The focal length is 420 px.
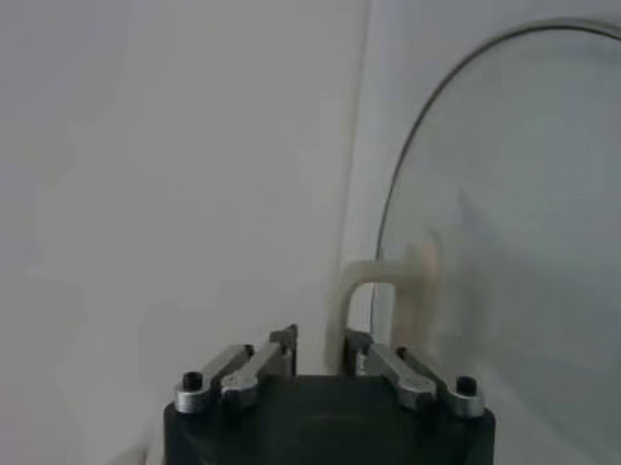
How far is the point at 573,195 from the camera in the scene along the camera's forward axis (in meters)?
0.149

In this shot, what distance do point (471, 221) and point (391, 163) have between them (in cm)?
13.6

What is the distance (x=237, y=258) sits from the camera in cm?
49.8

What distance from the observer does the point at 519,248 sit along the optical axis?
0.576 ft

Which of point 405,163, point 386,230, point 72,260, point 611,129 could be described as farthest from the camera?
point 72,260

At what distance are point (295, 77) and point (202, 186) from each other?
6.23 inches

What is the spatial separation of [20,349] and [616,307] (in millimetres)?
595

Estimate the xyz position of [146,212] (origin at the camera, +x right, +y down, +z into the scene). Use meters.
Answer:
(-0.189, -0.023, 0.473)

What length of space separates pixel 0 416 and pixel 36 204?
0.288 metres

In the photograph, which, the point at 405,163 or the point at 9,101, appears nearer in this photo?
the point at 405,163

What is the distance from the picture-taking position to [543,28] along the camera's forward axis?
170 millimetres

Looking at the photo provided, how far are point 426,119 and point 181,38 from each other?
295 millimetres

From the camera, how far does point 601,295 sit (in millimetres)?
136

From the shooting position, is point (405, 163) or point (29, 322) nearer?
point (405, 163)

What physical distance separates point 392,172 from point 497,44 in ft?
0.460

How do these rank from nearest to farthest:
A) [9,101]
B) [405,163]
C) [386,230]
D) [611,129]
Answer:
1. [611,129]
2. [405,163]
3. [386,230]
4. [9,101]

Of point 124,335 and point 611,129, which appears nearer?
point 611,129

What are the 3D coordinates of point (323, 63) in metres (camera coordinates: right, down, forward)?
(0.013, -0.183, 0.452)

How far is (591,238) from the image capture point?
14.1cm

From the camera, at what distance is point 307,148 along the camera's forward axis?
473mm

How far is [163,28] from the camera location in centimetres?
42.7

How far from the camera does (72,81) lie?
0.430 metres

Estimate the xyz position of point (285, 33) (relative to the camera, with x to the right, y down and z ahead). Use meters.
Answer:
(-0.027, -0.211, 0.440)
